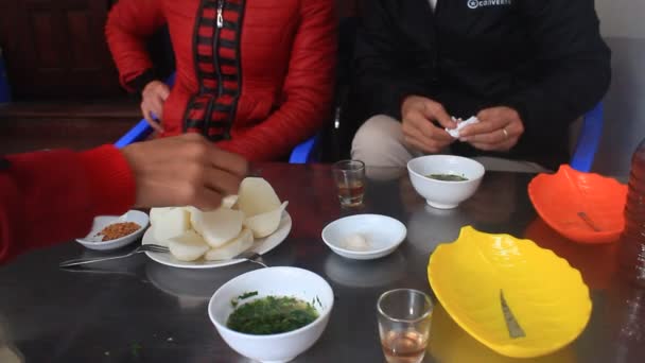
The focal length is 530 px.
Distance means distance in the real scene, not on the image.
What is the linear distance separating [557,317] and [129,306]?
2.17 ft

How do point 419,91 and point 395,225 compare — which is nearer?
point 395,225

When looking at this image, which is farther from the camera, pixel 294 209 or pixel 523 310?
pixel 294 209

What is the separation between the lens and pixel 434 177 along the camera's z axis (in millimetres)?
1182

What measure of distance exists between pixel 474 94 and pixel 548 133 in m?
0.26

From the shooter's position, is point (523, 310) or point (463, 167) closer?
point (523, 310)

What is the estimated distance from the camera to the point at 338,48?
2.05 metres

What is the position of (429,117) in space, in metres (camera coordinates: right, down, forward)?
(0.29, -0.17, 1.43)

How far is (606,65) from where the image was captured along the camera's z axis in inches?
58.9

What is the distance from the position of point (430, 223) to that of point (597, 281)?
0.32 metres

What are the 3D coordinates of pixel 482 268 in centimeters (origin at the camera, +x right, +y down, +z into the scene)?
(27, 15, 89)

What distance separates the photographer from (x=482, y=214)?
1094mm

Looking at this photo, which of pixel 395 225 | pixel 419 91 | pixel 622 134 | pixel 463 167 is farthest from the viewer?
pixel 622 134

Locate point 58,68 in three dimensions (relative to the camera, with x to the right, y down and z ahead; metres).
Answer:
(-1.79, -0.77, 3.58)

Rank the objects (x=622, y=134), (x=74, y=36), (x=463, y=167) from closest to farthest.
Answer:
(x=463, y=167) → (x=622, y=134) → (x=74, y=36)

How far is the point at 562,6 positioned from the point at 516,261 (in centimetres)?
94

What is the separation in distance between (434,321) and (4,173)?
0.63 meters

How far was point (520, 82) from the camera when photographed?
63.7 inches

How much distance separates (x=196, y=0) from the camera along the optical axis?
1644 millimetres

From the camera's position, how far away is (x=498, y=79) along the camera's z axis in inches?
63.7

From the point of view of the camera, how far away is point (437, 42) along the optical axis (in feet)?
5.33

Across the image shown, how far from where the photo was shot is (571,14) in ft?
4.87

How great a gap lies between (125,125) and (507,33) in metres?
2.61
